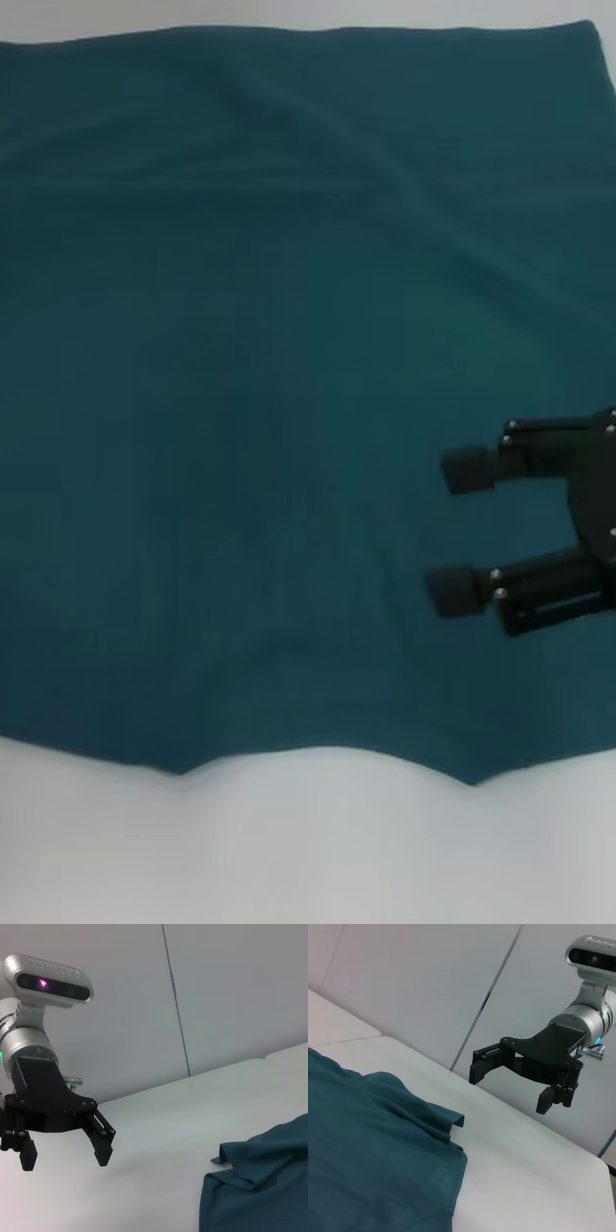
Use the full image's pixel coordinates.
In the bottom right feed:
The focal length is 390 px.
<question>How far is it from the shirt @ (351, 1148) over to the surface at (445, 1107), in millimetres? Just the number.</question>
<answer>252</answer>
<question>What's the camera's distance to the shirt @ (351, 1148), in millimetres? Just the number.</question>
<answer>466</answer>
<question>Where along the depth axis is the surface at (324, 1010), counting from the camera, in millimetres? Just the number.</question>
<answer>874</answer>
<question>How far back from the surface at (417, 1210) is the surface at (611, 1106) along the optical axis, in millimetres? Just the number.</question>
<answer>383</answer>
<question>how about the surface at (490, 1025), is it farther than 2000 millimetres from the camera</question>
<answer>No</answer>
<question>Measured from the camera, is the surface at (493, 961) farther than the surface at (445, 1107)?</question>
<answer>Yes</answer>
<question>Please tell me the depth of the surface at (422, 1046) as seen from the camera. (Unit: millimetres) Just the number.</question>
<answer>902</answer>
